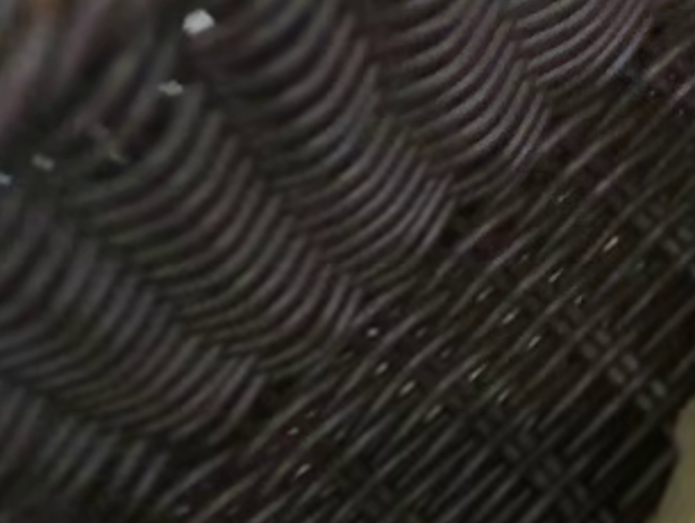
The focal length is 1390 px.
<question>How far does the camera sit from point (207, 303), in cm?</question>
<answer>Roughly 21.9 cm from the viewpoint.</answer>
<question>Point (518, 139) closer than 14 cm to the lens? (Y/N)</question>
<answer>N</answer>
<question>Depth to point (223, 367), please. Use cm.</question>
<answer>I'd estimate 23.3 cm.</answer>
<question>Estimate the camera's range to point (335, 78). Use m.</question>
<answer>I'd say 0.212 m.</answer>
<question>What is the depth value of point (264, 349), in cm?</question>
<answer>Maybe 23.7 cm.</answer>
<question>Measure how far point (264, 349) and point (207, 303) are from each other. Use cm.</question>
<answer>approx 2.1 cm</answer>
